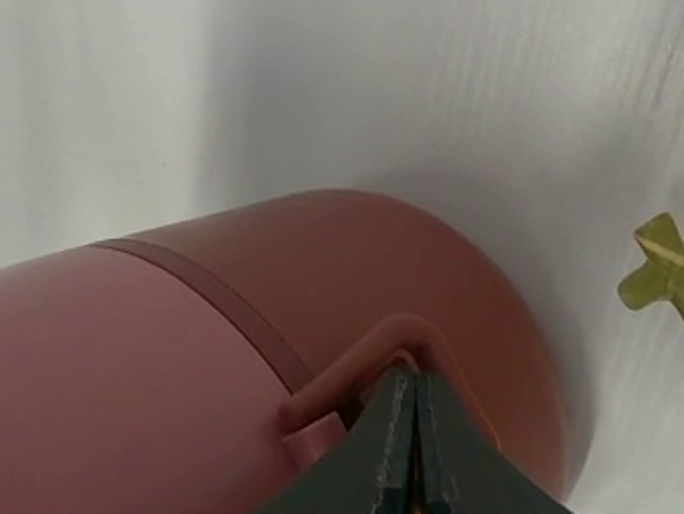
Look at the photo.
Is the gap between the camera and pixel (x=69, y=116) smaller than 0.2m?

no

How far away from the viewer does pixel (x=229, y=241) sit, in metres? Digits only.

0.190

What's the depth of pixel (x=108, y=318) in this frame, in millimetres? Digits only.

154

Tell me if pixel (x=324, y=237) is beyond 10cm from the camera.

yes

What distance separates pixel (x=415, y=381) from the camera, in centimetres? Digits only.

13.9

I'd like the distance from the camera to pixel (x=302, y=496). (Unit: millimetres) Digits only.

88

